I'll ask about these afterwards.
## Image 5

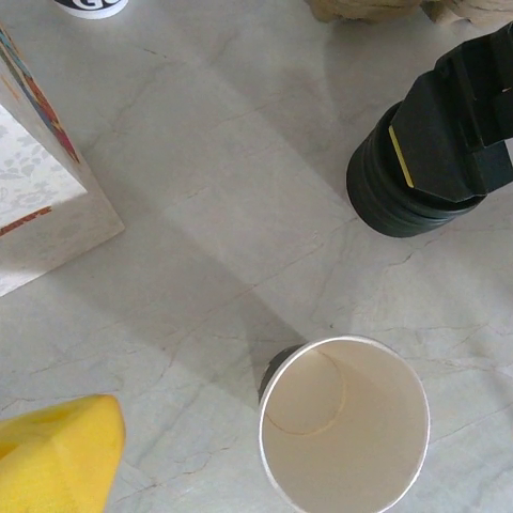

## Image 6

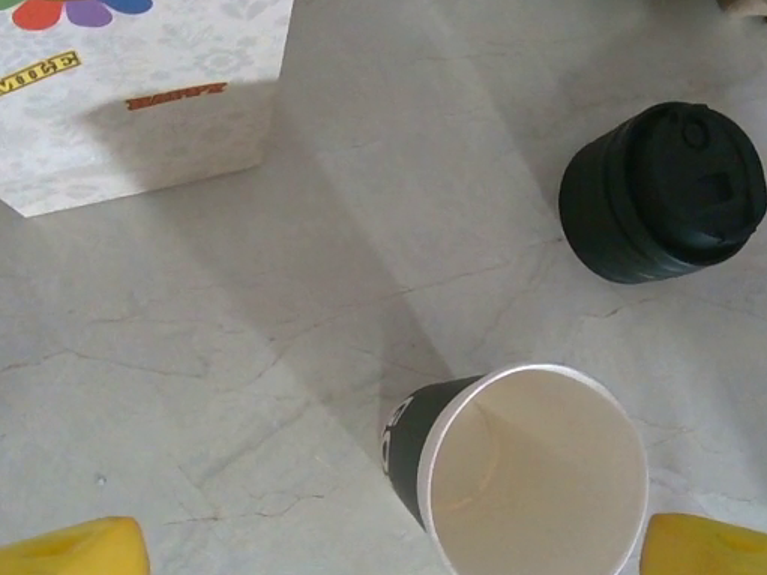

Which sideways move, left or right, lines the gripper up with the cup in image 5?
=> right
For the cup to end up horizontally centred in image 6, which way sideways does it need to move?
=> left
